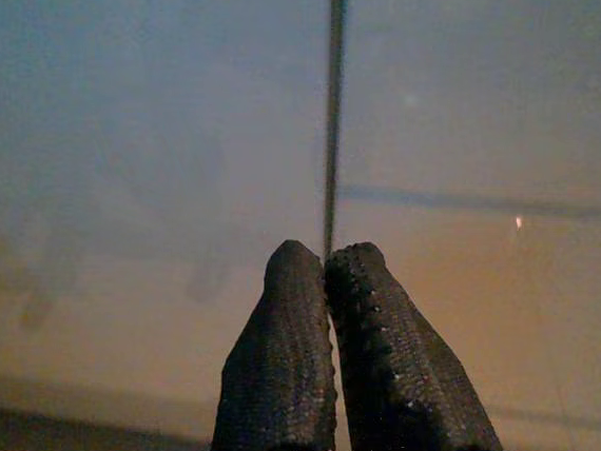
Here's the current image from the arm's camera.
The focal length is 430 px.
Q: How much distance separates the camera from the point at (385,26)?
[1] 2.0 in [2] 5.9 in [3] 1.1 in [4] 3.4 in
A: 2
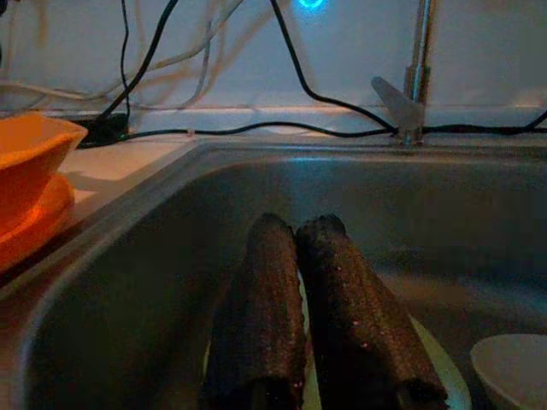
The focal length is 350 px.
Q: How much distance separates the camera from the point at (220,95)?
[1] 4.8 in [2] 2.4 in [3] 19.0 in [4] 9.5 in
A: 3
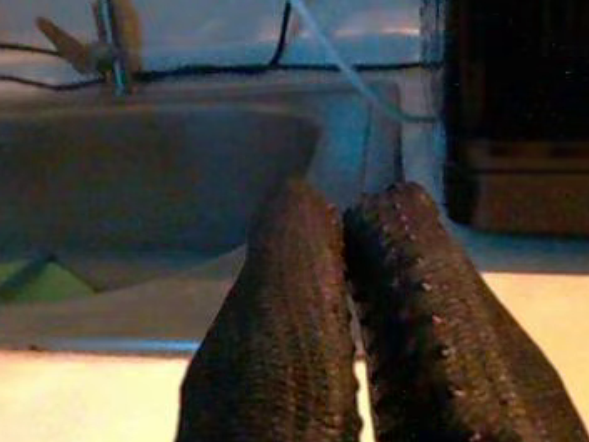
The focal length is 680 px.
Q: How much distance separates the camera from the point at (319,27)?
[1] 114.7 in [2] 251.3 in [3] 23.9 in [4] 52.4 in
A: 3
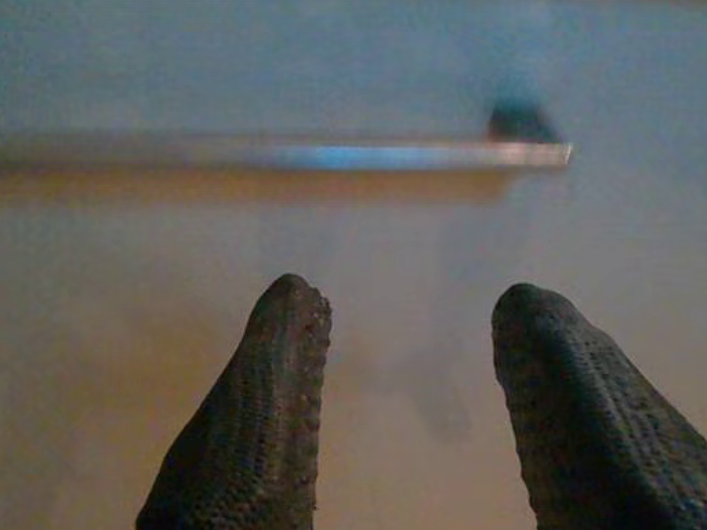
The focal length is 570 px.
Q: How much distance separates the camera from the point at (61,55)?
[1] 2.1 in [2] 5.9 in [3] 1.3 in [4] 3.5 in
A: 2
